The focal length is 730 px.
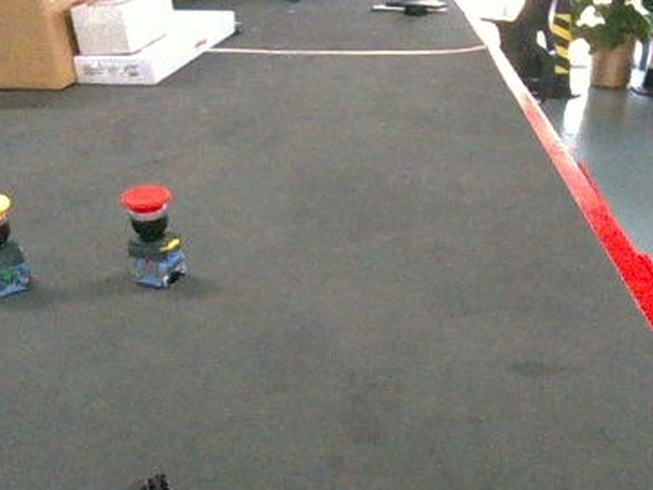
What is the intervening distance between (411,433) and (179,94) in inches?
36.71

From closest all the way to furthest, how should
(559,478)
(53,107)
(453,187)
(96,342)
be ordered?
(559,478), (96,342), (453,187), (53,107)

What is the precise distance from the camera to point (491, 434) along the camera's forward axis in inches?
16.97

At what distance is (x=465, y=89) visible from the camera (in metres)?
1.25

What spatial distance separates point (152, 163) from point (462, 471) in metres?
0.65

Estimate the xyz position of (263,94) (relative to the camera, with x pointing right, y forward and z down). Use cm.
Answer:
(-10.2, 124.2, -24.3)

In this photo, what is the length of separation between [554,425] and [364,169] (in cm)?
51.6

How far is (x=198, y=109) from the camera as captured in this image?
1.16m

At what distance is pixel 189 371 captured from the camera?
507mm

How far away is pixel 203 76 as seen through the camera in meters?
1.38

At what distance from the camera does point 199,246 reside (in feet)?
2.30

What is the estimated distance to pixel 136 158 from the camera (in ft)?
3.13

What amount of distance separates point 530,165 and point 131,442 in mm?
631

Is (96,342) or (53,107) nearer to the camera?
(96,342)

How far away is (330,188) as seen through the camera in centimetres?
84.3

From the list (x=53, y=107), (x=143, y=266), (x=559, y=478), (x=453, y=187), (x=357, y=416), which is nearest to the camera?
(x=559, y=478)

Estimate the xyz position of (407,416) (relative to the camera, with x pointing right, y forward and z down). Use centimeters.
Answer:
(5.1, 45.2, 10.9)

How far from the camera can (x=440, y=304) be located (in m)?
0.58

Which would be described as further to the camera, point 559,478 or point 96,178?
point 96,178

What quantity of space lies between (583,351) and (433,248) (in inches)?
8.28

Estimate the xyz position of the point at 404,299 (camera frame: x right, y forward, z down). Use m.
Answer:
(0.064, 0.596, 0.045)

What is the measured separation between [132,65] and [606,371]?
1.05 m

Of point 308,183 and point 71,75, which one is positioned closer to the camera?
point 308,183
